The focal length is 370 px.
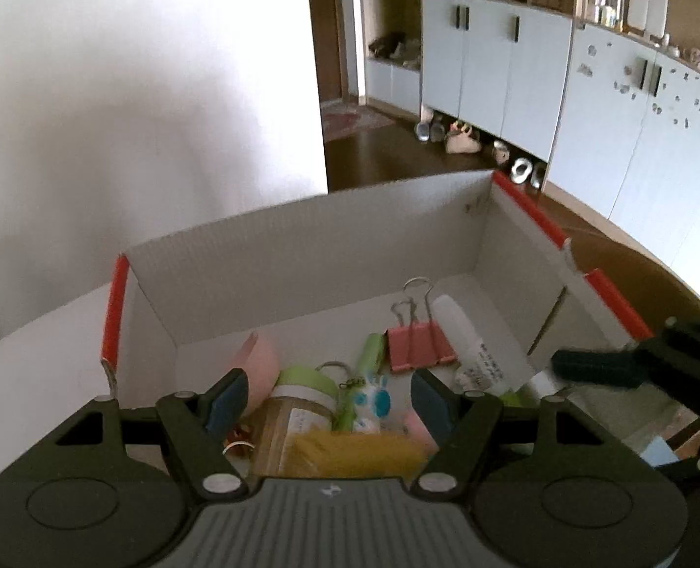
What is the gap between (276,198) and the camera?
1.14m

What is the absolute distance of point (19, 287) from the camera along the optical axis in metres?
0.74

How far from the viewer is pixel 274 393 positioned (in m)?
0.20

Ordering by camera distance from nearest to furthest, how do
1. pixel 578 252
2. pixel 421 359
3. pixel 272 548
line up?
pixel 272 548
pixel 421 359
pixel 578 252

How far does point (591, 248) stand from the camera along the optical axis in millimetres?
312

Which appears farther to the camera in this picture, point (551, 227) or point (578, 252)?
point (578, 252)

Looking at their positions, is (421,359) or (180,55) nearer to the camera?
(421,359)

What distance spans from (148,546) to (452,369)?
0.24 metres

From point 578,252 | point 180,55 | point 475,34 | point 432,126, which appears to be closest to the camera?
point 578,252

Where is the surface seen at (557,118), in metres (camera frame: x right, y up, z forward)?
(0.986, 0.772, 1.393)

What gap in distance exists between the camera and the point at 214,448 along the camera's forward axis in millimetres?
69

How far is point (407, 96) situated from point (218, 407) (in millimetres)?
2485

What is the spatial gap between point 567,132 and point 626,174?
0.34 m

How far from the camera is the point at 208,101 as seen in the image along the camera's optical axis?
0.81 m

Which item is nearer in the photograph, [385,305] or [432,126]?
[385,305]

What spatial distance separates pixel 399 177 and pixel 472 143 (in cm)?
53.6

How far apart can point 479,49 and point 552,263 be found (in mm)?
1884

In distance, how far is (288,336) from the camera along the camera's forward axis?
0.28 m

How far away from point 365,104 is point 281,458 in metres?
2.80

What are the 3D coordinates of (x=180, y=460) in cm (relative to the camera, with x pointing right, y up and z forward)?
(-3.5, -3.7, 6.4)

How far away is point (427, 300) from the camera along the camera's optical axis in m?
0.30

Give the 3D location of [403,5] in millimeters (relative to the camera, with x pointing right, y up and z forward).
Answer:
(424, 2039, 2100)

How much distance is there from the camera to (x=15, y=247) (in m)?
0.68
